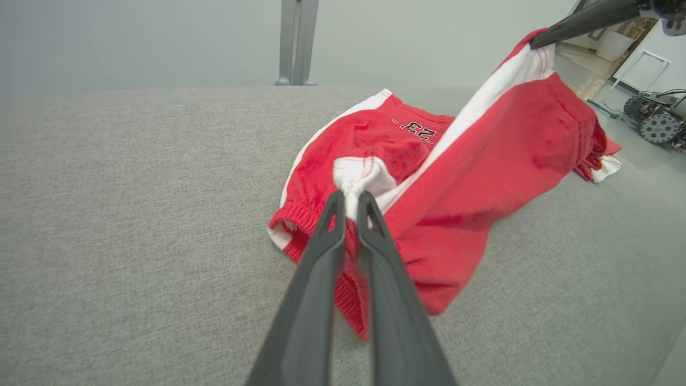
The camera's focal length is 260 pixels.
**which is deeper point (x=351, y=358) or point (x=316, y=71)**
Point (x=316, y=71).

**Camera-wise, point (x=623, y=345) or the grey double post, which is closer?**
Point (x=623, y=345).

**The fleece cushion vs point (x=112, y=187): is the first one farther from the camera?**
Not in view.

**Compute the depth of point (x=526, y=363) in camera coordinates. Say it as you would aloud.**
Eighteen centimetres.

